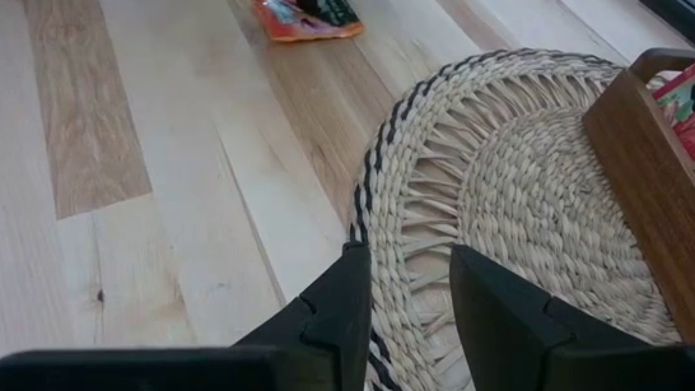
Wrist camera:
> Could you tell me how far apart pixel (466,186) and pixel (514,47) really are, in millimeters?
Just about 164 mm.
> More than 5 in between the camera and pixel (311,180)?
Yes.
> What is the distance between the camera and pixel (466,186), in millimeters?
250 mm.
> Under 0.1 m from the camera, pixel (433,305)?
No.
